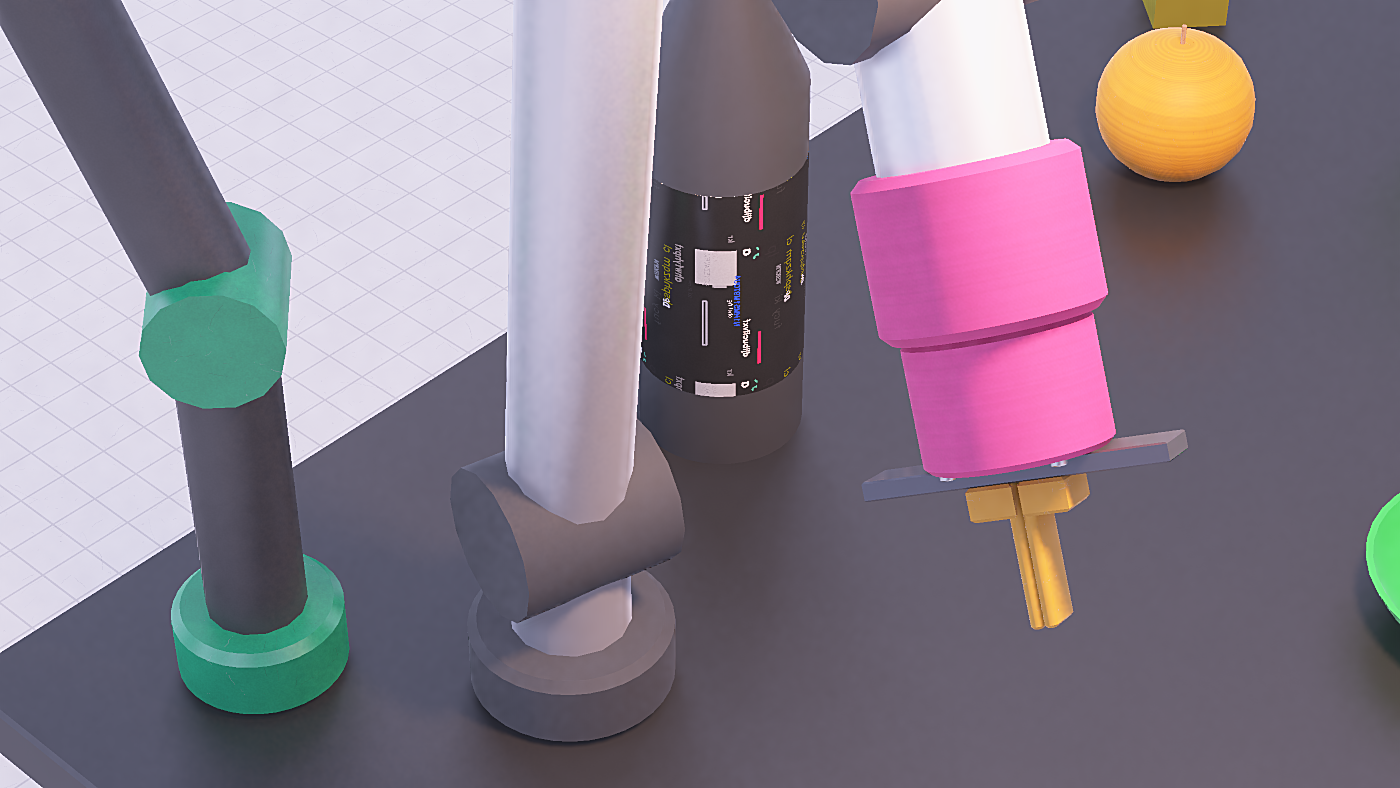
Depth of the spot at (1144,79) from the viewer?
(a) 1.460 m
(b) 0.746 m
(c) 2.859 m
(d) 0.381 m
(a) 1.460 m
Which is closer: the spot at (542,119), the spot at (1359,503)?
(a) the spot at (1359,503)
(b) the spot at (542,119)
(b) the spot at (542,119)
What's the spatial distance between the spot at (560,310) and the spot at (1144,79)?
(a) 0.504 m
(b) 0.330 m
(a) 0.504 m
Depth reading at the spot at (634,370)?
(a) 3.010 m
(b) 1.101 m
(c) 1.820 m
(b) 1.101 m
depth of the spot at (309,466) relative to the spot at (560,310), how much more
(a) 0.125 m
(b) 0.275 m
(b) 0.275 m
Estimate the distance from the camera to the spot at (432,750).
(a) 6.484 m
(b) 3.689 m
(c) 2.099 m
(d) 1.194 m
(d) 1.194 m
